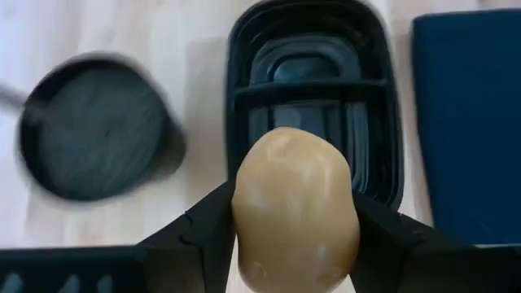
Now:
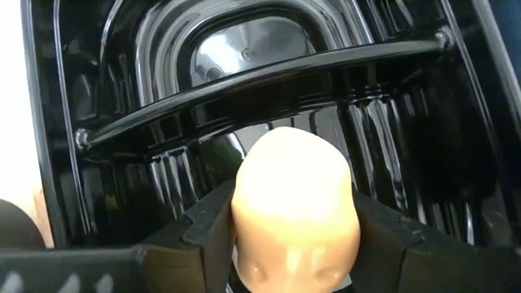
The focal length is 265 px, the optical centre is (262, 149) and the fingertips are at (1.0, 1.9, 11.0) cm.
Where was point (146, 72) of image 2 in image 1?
[255, 69]
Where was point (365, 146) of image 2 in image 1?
[349, 124]
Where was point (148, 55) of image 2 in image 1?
[258, 62]
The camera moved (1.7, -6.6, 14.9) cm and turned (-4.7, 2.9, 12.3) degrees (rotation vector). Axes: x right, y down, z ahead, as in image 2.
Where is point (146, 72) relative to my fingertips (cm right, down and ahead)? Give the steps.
Same point in image 1: (255, 69)
Lens distortion: small
Corrected for the turn = (255, 69) rotated by (4.7, -2.9, -12.3) degrees = (221, 49)
Shift in x = 221 - 146 = 75 px
Pixels from centre = 221 - 262 = -41 px
Depth = (focal length × move right - pixels from centre × move ahead) / shift = (265 × 1.7 - (-41) × 14.9) / 75 = (450.5 - (-610.9)) / 75 = 1061.4 / 75 = 14.2 cm
Right of the camera = (x - centre x) × depth / focal length = (146 - 262) × 14.2 / 265 = -6.2 cm
Down from the camera = (y - centre y) × depth / focal length = (72 - 149) × 14.2 / 265 = -4.1 cm
From the fingertips = (right, down, depth) - fingertips = (-6.2, -4.1, 14.2) - (1.0, 1.9, 11.0) = (-7.2, -6.0, 3.2) cm
Would closing now pinch that exact spot? no
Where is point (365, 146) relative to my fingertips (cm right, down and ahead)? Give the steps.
Same point in image 1: (349, 124)
Lens distortion: small
Corrected for the turn = (349, 124) rotated by (4.7, -2.9, -12.3) degrees = (326, 86)
Shift in y = 86 - 146 = -60 px
Pixels from centre = 86 - 149 = -63 px
Depth = (focal length × move down - pixels from centre × move ahead) / shift = (265 × (-6.6) - (-63) × 14.9) / (-60) = (-1749 - (-938.7)) / (-60) = -810.3 / (-60) = 13.5 cm
Right of the camera = (x - centre x) × depth / focal length = (365 - 262) × 13.5 / 265 = 5.2 cm
Down from the camera = (y - centre y) × depth / focal length = (146 - 149) × 13.5 / 265 = -0.2 cm
From the fingertips = (right, down, depth) - fingertips = (5.2, -0.2, 13.5) - (1.0, 1.9, 11.0) = (4.2, -2.1, 2.5) cm
Would closing now pinch that exact spot? no
